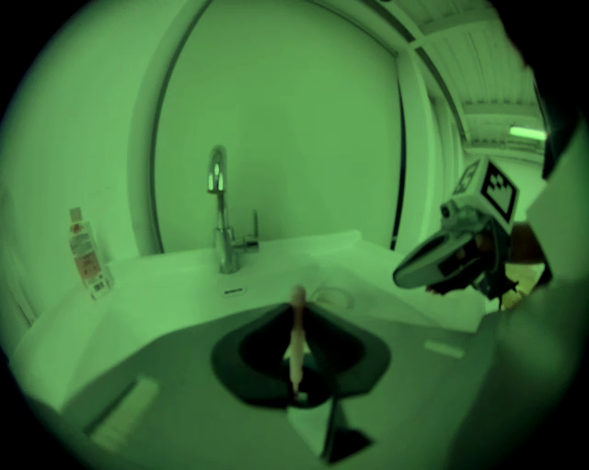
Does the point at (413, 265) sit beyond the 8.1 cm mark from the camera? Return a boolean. true
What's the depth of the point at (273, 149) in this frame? Maybe 46.1 cm.
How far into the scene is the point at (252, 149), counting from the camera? 43.2 cm.
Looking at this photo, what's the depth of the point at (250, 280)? Roughly 29.9 cm from the viewpoint.
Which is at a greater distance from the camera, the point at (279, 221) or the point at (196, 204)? The more distant is the point at (279, 221).
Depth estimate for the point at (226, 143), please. I'd estimate 39.0 cm.
